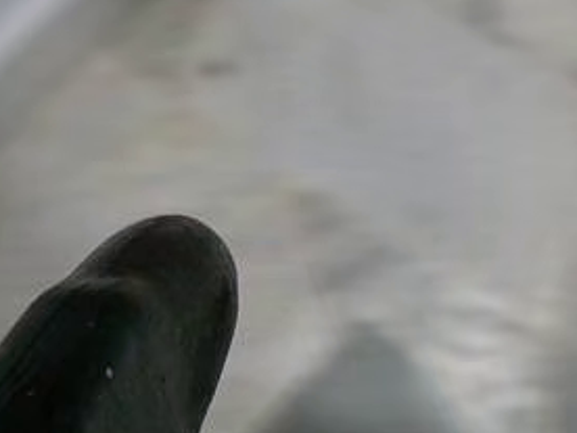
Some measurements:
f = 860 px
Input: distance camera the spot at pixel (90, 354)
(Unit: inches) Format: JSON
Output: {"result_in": 2.8}
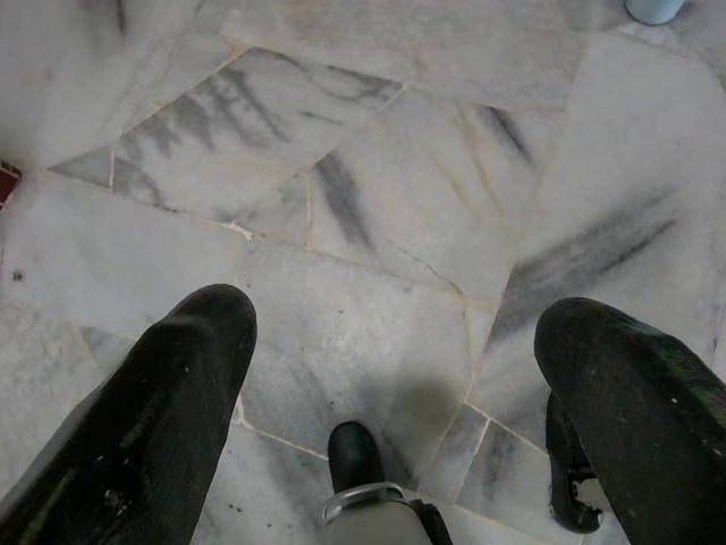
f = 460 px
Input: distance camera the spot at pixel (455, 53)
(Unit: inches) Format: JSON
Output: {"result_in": 29.2}
